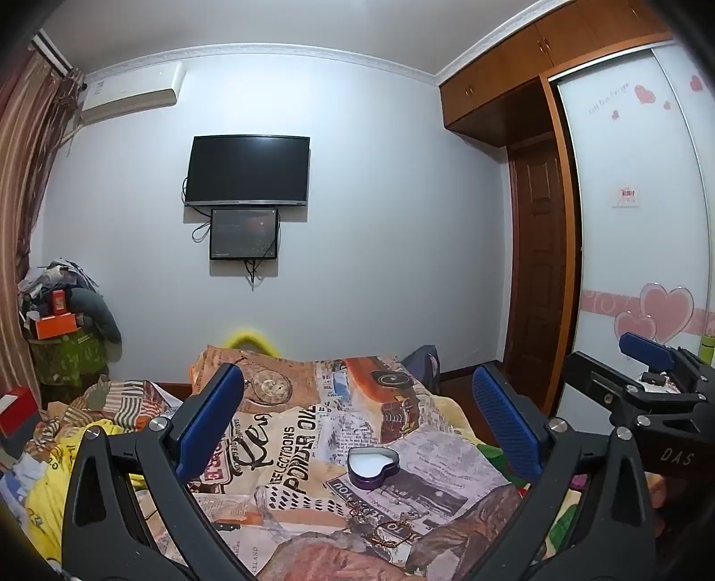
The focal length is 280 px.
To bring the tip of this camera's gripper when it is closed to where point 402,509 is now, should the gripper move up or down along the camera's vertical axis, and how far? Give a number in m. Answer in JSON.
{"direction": "down", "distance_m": 0.317}

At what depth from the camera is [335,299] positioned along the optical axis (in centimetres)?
170.3

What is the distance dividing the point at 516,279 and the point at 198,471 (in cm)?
242.4

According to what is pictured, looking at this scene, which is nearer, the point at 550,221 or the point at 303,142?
the point at 303,142

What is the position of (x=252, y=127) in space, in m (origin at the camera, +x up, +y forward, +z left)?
(1.006, 1.416, 0.663)

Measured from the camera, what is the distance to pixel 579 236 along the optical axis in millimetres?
971

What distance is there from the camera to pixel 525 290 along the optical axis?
195.0 cm

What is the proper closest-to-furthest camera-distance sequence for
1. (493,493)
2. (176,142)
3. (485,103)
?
(493,493), (176,142), (485,103)

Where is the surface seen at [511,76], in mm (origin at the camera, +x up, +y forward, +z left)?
(1296, 1110, -934)

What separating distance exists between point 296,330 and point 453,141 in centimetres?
185.8

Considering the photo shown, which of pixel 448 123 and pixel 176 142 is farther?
pixel 448 123

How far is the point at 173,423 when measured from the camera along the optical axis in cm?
6.9

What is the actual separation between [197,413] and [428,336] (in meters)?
2.00

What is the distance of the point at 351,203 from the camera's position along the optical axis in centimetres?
167.7

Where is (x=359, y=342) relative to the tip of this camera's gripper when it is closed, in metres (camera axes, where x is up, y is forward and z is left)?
(-0.324, 1.656, -0.009)

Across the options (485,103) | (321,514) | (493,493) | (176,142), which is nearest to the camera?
(321,514)

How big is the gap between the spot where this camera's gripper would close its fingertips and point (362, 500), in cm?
39.5

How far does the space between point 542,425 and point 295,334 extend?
1652 millimetres

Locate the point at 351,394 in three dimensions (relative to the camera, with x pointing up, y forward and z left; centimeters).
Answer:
(-34.8, 85.0, 2.3)

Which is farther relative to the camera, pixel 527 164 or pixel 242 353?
pixel 527 164

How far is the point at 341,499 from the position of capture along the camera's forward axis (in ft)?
1.18

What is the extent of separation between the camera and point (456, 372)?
211.3 centimetres

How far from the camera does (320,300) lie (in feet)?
5.48

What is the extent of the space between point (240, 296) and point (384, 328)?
0.95 metres

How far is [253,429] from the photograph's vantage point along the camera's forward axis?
20.06 inches

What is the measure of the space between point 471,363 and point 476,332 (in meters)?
0.28

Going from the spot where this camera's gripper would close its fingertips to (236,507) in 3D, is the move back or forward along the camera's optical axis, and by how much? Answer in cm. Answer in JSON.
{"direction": "forward", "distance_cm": 14.8}
